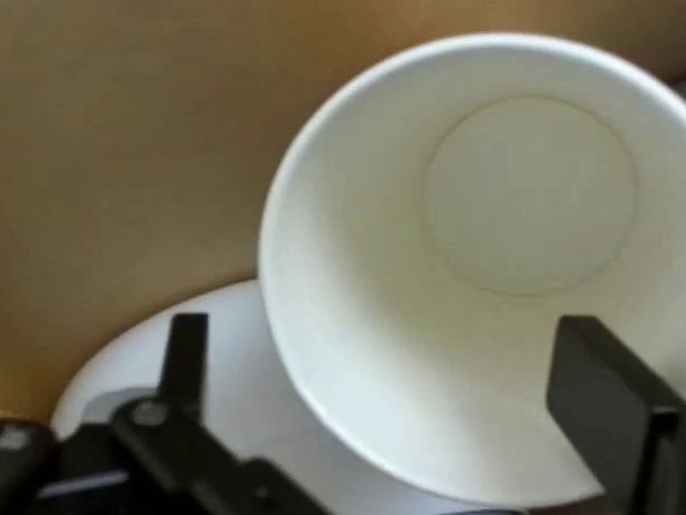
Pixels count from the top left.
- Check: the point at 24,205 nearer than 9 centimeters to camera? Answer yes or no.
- no
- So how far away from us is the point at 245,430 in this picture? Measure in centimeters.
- ~25.3 centimeters
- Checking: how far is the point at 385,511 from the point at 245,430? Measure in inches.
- ~1.9 inches
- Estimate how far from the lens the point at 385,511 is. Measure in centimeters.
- ~24.5 centimeters
